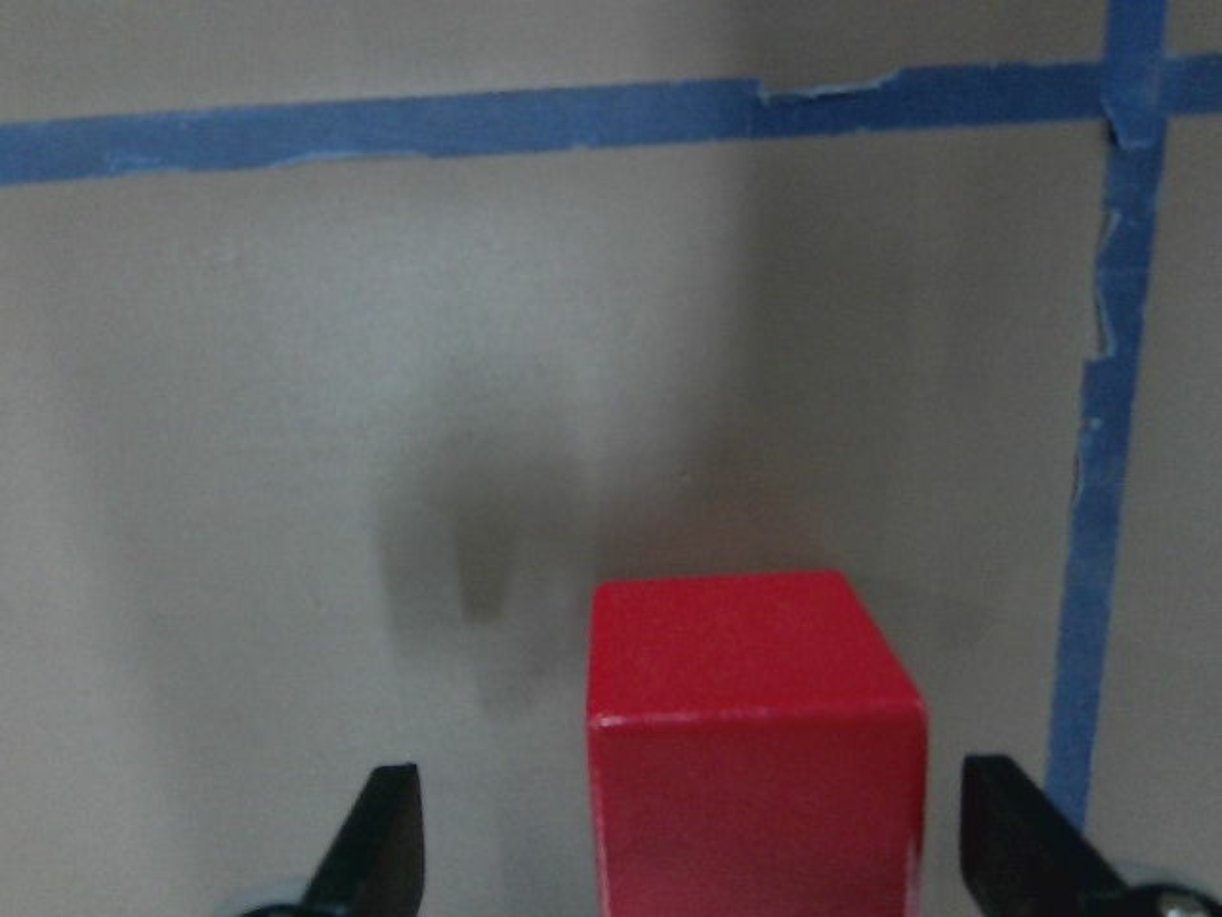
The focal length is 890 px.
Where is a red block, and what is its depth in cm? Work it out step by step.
Position in the image: (757, 717)
Endpoints: (589, 745), (925, 745)
Size in pixels = 925 − 589 = 336 px
Actual size ≈ 4.9 cm
Depth = focal length × actual size ÷ size in pixels = 890 × 4.9 ÷ 336 = 13.0 cm
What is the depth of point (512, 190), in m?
0.161
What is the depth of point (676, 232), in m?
0.163
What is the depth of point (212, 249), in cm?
16.4
